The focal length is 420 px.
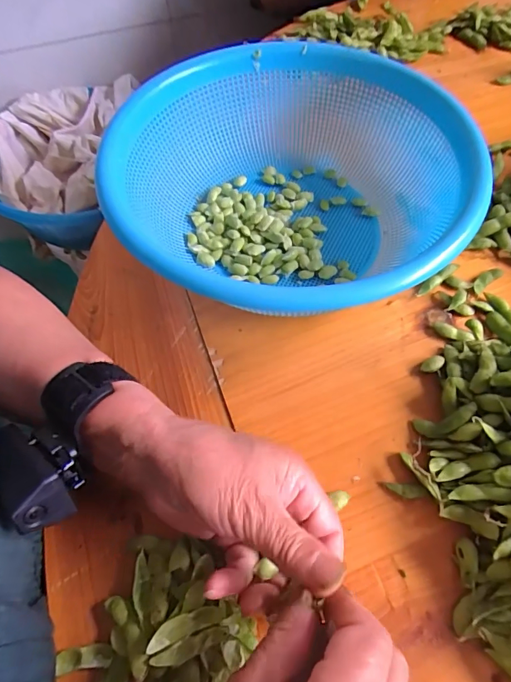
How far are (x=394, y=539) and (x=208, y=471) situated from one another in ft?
0.459

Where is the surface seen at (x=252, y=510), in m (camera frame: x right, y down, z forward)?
(0.000, 0.085, 0.207)

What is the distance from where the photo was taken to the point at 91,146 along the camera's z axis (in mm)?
911

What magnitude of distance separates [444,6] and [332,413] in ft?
2.404

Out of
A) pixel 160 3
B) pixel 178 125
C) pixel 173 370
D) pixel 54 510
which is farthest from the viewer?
pixel 160 3

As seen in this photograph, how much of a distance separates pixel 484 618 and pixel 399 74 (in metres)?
0.407

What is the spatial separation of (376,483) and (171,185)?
30.7 cm

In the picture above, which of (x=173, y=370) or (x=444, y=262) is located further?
(x=173, y=370)

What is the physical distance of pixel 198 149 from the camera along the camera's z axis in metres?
0.421

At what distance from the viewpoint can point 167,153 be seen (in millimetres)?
388

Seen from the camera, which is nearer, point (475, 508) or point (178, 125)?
point (475, 508)

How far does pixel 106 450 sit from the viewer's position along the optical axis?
242 mm

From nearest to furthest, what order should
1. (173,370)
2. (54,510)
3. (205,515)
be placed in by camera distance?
(205,515) → (54,510) → (173,370)

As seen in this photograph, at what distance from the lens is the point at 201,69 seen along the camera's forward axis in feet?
1.263

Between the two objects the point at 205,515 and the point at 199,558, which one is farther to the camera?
the point at 199,558

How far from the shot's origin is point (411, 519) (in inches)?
10.57

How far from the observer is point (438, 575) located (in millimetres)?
252

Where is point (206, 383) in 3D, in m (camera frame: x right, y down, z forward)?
(-0.036, 0.035, 0.330)

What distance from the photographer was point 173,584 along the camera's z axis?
0.253m

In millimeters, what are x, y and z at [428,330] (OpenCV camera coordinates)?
(145, -7, 342)

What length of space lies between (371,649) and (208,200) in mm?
361

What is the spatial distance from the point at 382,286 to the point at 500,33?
53.9cm

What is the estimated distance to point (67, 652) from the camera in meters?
0.245
